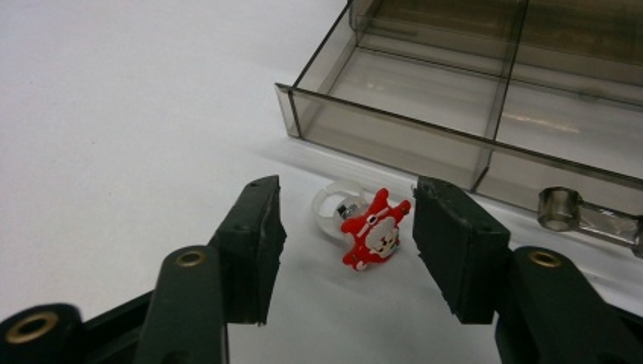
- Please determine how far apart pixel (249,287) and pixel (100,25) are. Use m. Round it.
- roughly 0.23 m
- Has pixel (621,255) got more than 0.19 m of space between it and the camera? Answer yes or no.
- no
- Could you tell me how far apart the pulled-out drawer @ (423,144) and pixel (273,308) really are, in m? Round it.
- The distance is about 0.07 m.
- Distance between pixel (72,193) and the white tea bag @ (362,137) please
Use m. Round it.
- I don't see the white tea bag anywhere in the frame.
